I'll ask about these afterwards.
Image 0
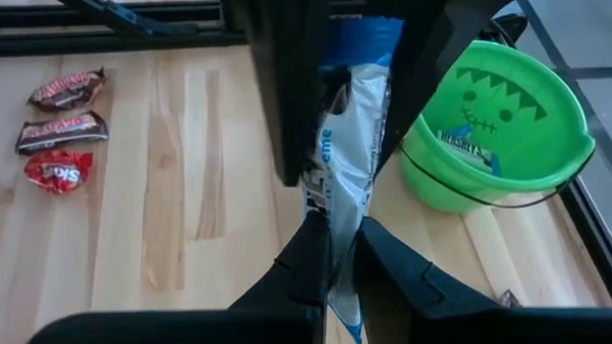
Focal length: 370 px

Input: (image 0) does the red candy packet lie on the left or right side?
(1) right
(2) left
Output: 2
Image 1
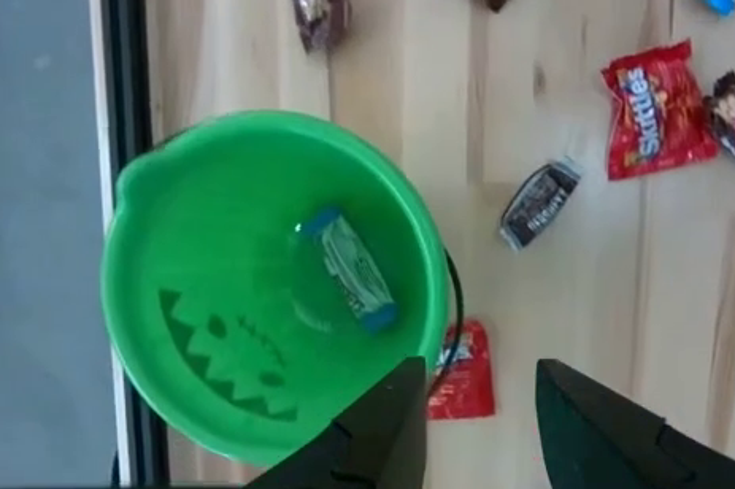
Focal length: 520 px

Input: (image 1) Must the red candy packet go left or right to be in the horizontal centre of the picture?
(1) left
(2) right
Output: 1
